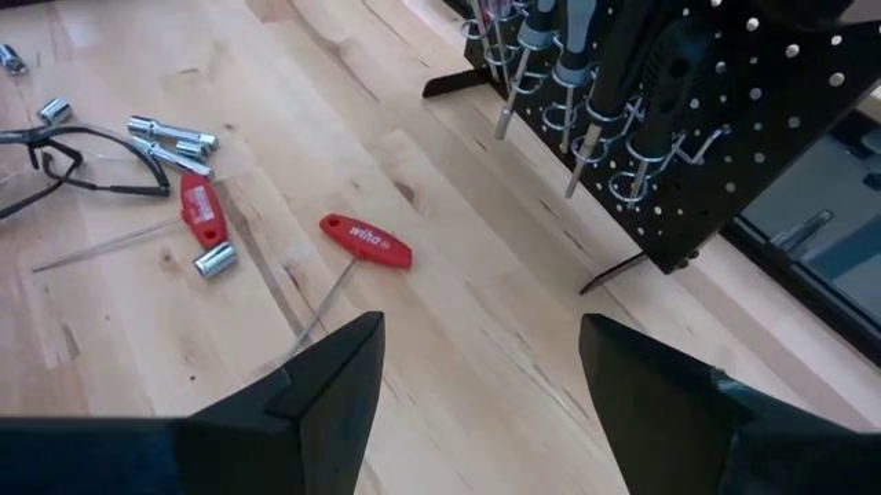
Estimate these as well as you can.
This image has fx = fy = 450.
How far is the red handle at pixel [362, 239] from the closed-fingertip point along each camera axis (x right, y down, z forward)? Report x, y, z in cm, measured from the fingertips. (-7.0, -2.6, 22.3)
